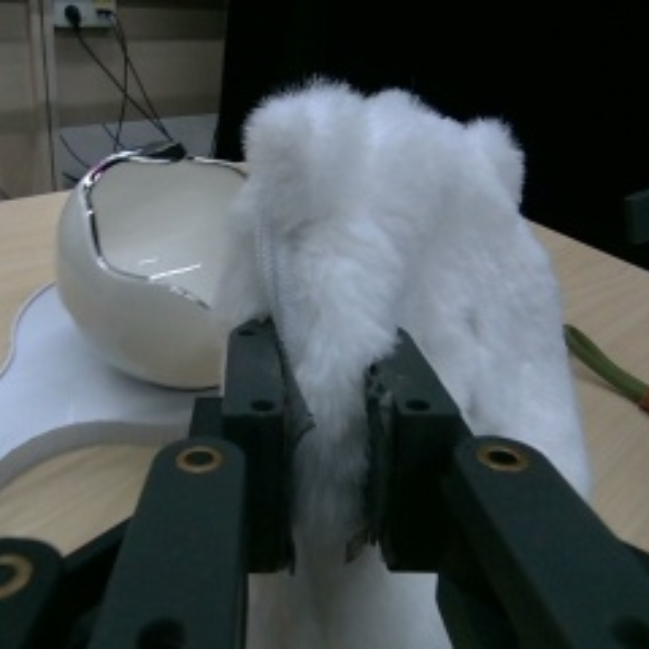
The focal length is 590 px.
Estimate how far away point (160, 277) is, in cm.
33.9
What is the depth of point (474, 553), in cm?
6.8
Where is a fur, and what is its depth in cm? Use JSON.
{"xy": [385, 242], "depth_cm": 11.4}
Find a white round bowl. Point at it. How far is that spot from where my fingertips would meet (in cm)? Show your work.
Where the fingertips would meet: pixel (317, 363), depth ≈ 11.4 cm
White round bowl: pixel (147, 206), depth ≈ 32.4 cm
Ahead = object depth − fingertip depth = 32.4 − 11.4 = 21.0 cm
Right of the fingertips ≈ -7.6 cm
Down from the fingertips ≈ -7.3 cm
Straight-line distance = √(ahead² + right² + down²) = √(21.0² + (-7.6)² + (-7.3)²) = 23.5 cm
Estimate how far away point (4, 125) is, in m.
1.581
